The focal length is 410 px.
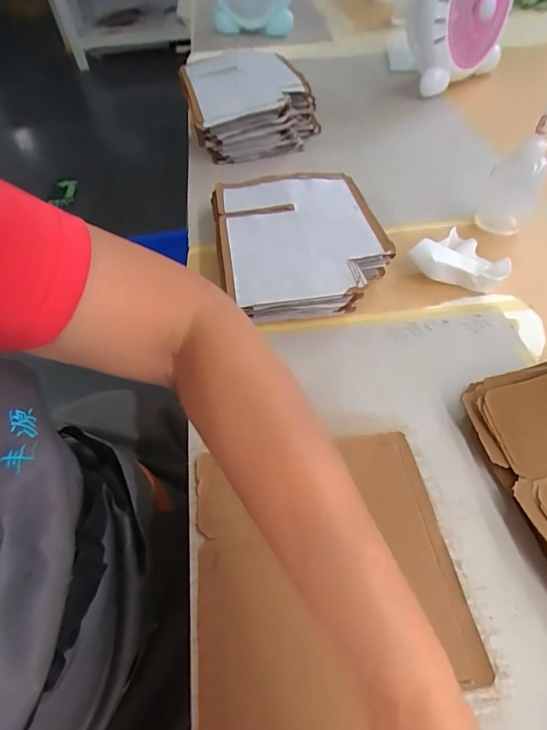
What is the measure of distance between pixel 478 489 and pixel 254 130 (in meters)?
0.60

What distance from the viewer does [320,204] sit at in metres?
0.53

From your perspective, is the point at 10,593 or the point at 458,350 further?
the point at 458,350

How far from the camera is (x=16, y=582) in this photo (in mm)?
224

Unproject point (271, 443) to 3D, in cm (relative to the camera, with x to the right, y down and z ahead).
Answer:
(-0.1, 4.1, 21.7)

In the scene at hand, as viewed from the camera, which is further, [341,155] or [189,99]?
[341,155]

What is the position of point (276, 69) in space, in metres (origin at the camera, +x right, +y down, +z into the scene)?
(0.006, -0.506, 0.704)

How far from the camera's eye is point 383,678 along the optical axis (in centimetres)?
15.8

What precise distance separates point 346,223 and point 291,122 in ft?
0.92

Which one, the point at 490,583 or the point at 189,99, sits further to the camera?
the point at 189,99

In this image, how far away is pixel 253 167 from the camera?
0.70 metres

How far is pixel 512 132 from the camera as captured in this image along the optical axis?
762 mm

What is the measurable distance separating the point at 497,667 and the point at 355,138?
792mm

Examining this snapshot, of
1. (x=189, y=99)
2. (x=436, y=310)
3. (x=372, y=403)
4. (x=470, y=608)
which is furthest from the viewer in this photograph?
(x=189, y=99)

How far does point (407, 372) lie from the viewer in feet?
1.41

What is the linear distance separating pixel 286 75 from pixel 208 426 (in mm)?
696

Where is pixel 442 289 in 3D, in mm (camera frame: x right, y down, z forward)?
(203, -90, 491)

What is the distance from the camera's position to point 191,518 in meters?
0.34

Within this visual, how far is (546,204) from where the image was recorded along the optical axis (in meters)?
0.67

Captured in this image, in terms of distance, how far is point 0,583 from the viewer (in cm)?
21.7

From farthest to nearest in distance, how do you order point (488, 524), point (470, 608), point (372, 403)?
point (372, 403)
point (488, 524)
point (470, 608)

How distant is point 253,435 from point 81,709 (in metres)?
0.25

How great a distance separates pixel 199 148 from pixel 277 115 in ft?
0.46
